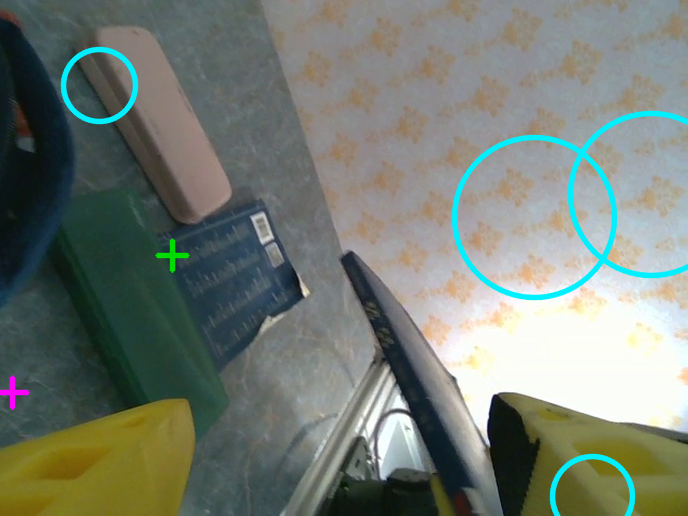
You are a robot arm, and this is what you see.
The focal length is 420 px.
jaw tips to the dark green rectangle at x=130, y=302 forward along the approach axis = 18.1 cm
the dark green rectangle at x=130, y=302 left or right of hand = Left
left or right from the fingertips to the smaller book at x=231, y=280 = Left
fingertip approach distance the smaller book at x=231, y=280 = 29.9 cm
